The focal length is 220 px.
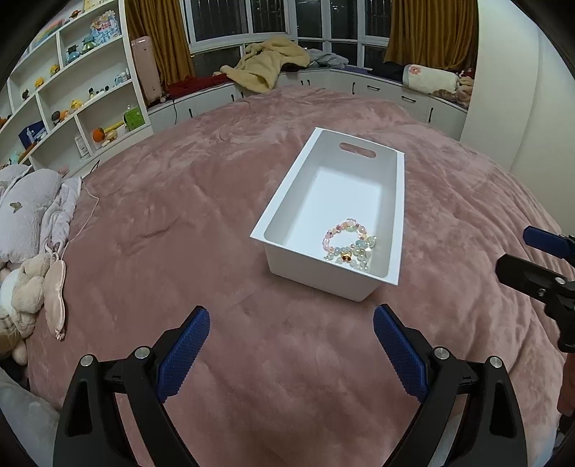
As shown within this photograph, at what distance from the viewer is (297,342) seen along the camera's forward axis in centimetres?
28.4

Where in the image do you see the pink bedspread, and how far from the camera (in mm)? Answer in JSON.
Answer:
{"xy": [201, 230], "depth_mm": 390}

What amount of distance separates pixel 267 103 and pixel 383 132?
588 millimetres

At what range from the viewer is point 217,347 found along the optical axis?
276mm

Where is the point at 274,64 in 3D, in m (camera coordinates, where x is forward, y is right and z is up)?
(1.405, -0.140, 1.576)

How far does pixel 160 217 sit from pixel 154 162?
0.408m

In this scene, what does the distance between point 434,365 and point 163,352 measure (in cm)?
10.5

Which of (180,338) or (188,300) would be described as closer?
(180,338)

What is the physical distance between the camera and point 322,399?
9.17 inches

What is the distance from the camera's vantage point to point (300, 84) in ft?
5.309

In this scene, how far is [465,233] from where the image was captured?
36.4 centimetres

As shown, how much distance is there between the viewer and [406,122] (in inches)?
27.52

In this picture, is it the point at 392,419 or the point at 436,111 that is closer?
the point at 392,419

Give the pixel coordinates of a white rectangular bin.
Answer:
(288, 208)

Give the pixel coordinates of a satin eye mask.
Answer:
[56,287]

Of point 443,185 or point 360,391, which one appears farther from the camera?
point 443,185

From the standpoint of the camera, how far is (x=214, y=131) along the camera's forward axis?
0.740 m

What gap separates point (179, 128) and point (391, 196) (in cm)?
97.3

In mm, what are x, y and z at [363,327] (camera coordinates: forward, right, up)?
(289, 104, -112)

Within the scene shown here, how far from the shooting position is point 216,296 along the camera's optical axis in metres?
0.320
